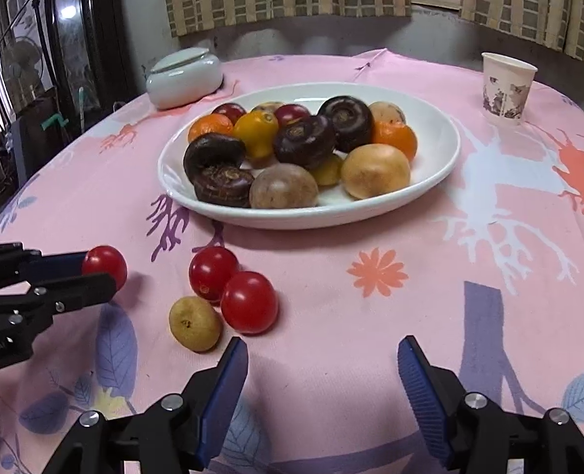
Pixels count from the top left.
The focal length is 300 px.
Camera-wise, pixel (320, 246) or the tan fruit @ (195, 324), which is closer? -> The tan fruit @ (195, 324).
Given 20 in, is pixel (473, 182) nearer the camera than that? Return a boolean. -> True
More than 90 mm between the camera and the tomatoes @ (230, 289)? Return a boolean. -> True
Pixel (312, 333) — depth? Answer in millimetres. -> 141 mm.
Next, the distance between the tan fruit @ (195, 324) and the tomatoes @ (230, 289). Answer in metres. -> 0.024 m.
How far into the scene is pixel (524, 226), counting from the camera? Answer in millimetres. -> 163 mm.
